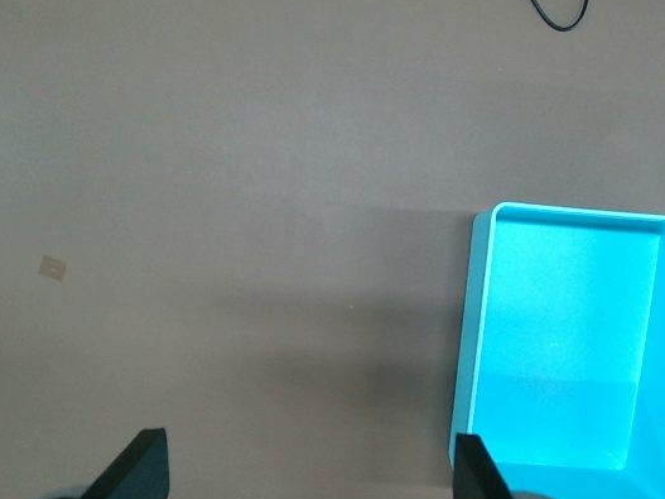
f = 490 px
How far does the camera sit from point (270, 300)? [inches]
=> It's 22.8 inches away.
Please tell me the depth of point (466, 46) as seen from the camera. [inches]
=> 21.8 inches from the camera.
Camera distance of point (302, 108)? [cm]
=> It's roughly 56.3 centimeters from the lens.
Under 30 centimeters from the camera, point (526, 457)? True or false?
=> false
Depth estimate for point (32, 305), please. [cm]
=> About 58.8 centimeters from the camera.
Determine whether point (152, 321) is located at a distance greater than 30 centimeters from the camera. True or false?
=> true
